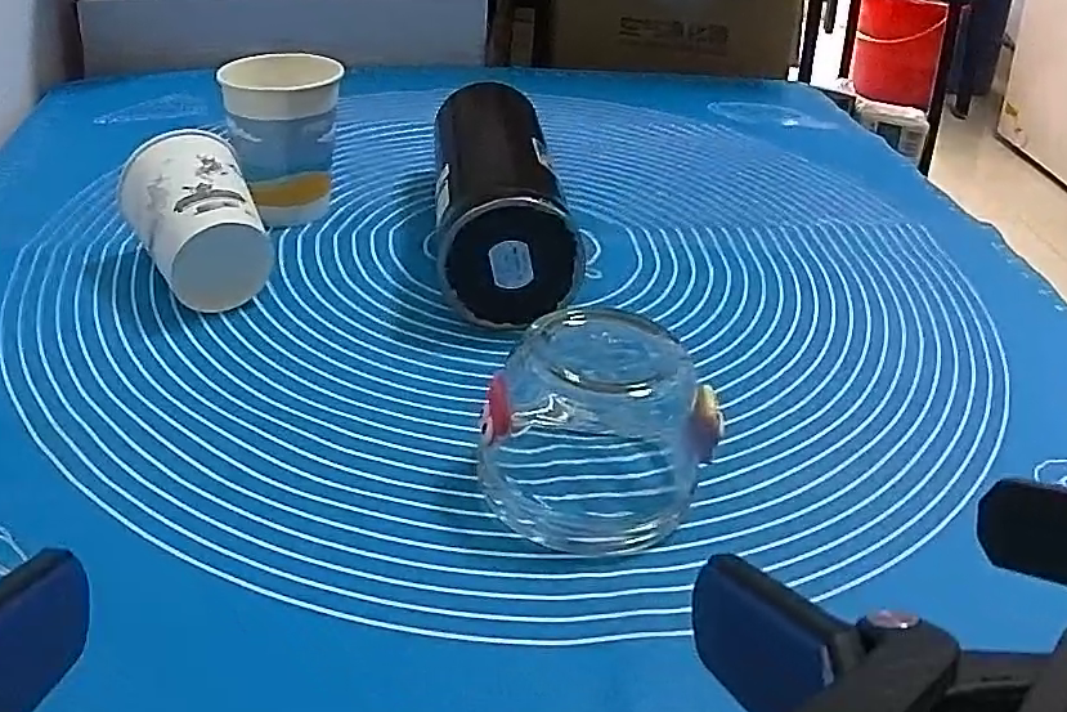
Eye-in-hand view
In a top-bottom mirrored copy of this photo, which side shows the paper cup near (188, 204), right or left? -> Left.
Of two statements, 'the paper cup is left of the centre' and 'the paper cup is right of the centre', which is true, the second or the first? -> The first.
